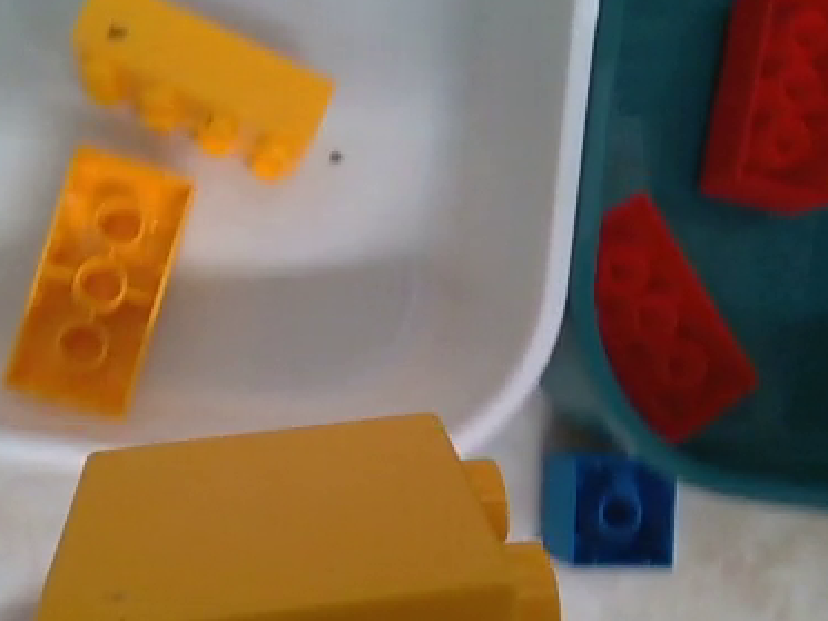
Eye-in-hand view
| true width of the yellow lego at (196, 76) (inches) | 1.2 |
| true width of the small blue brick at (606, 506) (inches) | 1.4 |
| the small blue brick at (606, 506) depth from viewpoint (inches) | 9.8 |
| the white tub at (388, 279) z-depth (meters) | 0.254 |
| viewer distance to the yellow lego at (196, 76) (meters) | 0.215 |
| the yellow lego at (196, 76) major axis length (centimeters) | 6.3 |
